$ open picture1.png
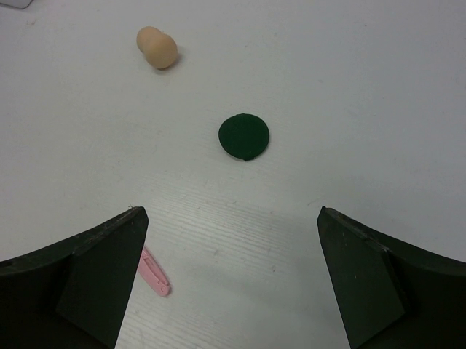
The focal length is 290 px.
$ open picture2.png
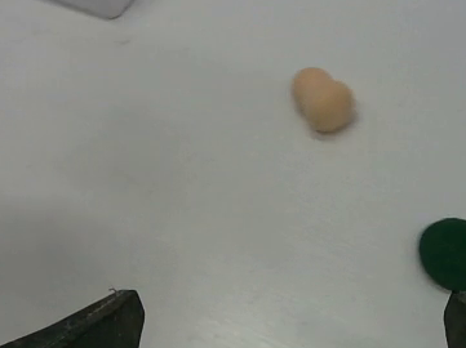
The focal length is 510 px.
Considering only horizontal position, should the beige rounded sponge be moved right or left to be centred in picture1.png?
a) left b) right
b) right
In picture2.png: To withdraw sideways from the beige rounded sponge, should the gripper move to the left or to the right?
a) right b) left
b) left
